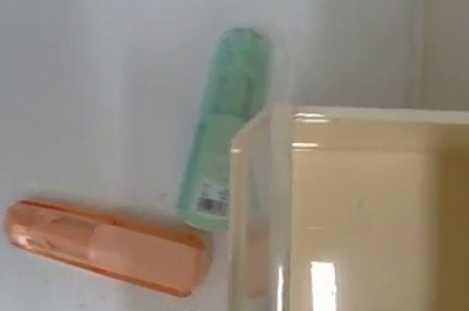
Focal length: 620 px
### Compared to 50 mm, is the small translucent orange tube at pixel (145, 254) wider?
No.

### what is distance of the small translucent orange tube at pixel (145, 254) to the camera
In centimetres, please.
26

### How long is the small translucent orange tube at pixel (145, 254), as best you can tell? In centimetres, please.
9

